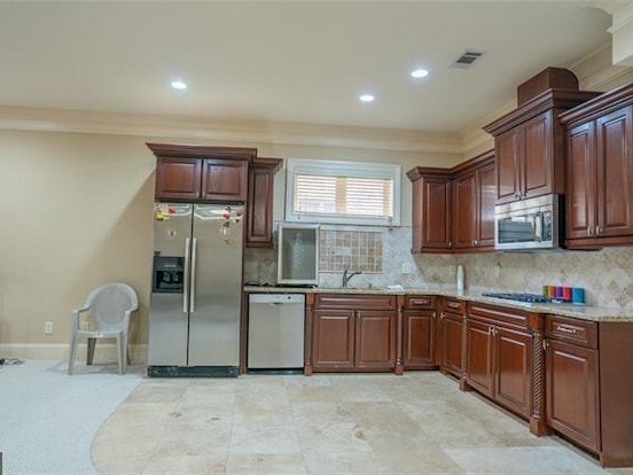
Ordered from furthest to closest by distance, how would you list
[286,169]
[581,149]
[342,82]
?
1. [286,169]
2. [342,82]
3. [581,149]

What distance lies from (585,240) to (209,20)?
10.1 feet

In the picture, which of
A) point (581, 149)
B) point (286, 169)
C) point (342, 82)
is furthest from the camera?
point (286, 169)

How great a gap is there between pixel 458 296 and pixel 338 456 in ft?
7.15

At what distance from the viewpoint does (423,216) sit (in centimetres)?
497

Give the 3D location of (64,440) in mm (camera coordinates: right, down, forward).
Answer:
(-1645, 1322, 2624)

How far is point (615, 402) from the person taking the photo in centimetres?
253

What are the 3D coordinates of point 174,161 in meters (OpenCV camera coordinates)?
(-1.47, -0.79, 4.21)

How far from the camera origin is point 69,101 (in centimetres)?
441

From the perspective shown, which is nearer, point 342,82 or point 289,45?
point 289,45

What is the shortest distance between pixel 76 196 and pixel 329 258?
3099 millimetres

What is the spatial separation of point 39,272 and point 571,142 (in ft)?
17.8

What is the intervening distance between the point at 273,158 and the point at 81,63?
2.08m

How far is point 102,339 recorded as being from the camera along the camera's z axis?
464 centimetres

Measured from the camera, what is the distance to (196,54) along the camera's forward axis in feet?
11.2

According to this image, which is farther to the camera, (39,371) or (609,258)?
(39,371)

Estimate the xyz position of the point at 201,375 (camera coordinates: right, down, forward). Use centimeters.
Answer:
(-117, 140, 414)

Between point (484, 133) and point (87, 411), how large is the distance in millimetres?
4892

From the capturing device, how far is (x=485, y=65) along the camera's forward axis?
3.56m

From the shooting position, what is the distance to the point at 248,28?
9.87 feet

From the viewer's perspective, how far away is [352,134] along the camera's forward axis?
5198 mm

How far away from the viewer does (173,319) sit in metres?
4.10
